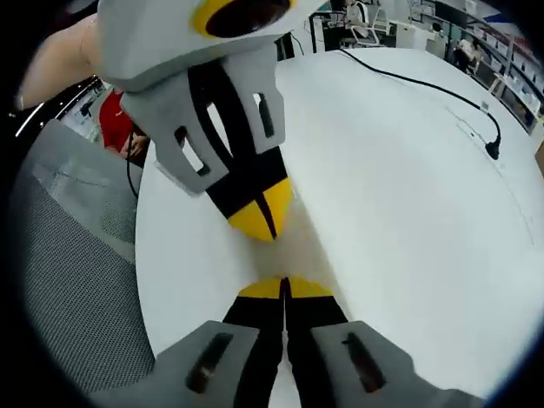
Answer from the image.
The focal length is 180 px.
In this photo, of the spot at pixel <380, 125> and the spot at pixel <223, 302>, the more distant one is the spot at pixel <380, 125>.
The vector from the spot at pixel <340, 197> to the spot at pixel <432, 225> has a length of 10.7 cm.
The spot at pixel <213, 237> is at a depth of 18.8 cm.
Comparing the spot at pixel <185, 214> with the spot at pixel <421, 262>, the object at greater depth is the spot at pixel <185, 214>.
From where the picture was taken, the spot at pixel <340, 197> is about 17.6 cm away.
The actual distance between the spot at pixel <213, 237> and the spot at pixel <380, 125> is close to 26.1 cm.
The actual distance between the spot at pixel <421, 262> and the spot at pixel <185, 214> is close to 26.5 cm.
